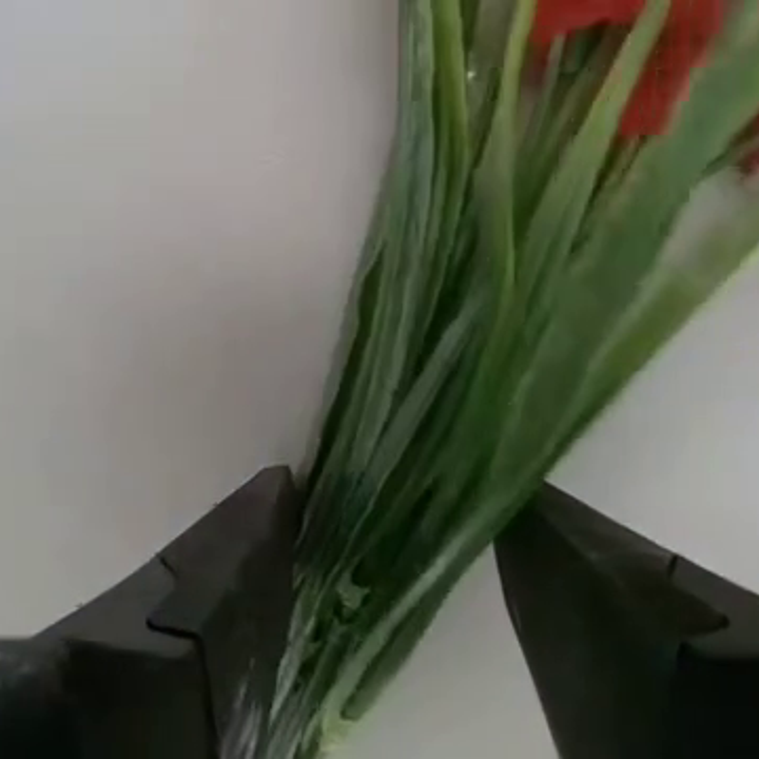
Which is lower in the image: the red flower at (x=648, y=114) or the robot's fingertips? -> the robot's fingertips
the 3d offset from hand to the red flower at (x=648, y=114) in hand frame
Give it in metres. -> right 0.036m, up 0.058m, forward 0.012m
